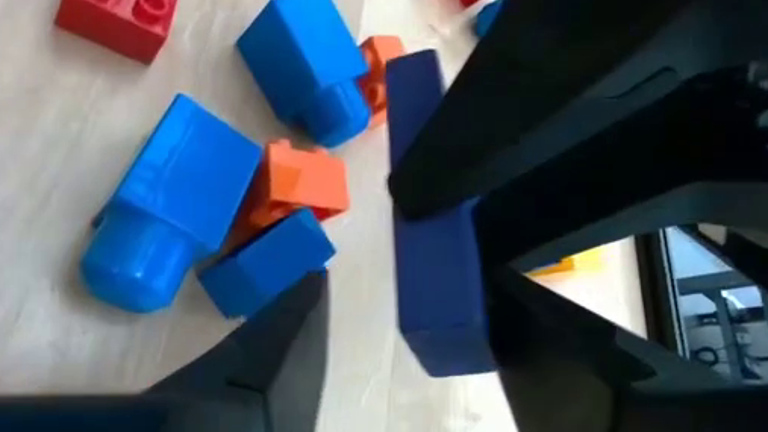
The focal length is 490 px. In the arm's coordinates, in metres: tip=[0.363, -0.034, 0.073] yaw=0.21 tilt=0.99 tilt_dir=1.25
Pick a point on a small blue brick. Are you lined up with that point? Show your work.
Small blue brick: at (291, 252)
Going straight down, the gripper lands at: (400, 286)
Error right in the picture ≈ -0.001 m
Error up in the picture ≈ 0.022 m
Picture right, in the arm's axes = (cos(yaw), sin(yaw)) = (cos(0.21), sin(0.21)) = (0.978, 0.208)
Picture up, in the arm's axes = (-sin(yaw), cos(yaw)) = (-0.208, 0.978)
Move = error right * picture right + error up * picture up = -0.001 * (0.978, 0.208) + 0.022 * (-0.208, 0.978) = (-0.006, 0.021) m
Target = tip + move = (0.363, -0.034) + (-0.006, 0.021) = (0.357, -0.013) m
Length of the move = sqrt((-0.006)^2 + 0.021^2) = 0.022 m
Lined up (within 0.02 m)? 0.022 >= 0.02, so no
